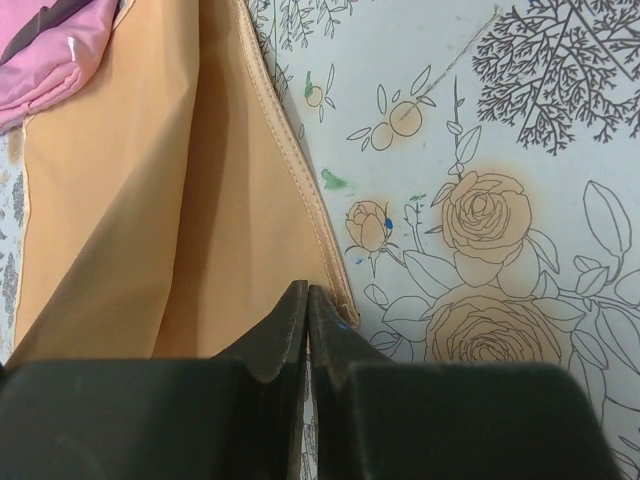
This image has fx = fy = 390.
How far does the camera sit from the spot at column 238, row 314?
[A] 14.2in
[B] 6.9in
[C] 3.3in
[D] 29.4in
B

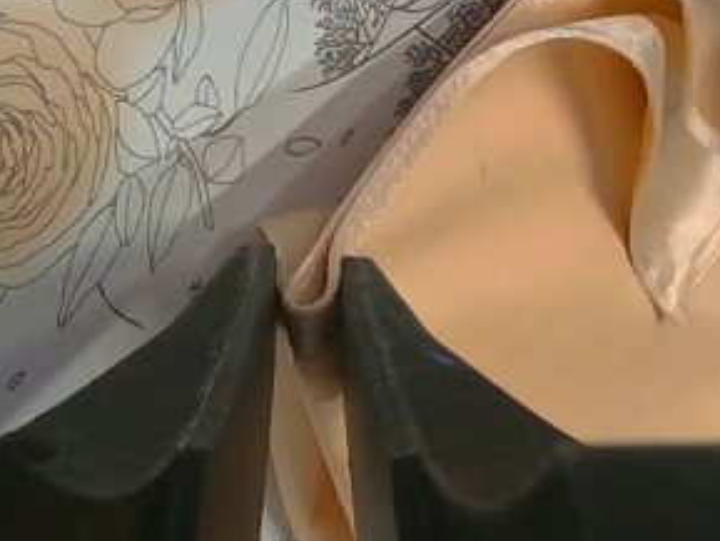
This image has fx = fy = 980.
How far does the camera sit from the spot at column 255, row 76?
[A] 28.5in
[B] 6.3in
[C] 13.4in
B

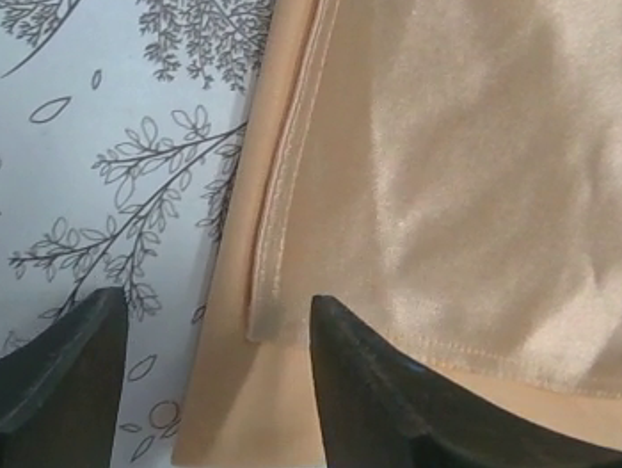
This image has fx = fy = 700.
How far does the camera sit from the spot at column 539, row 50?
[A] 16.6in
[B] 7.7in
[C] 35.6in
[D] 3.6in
B

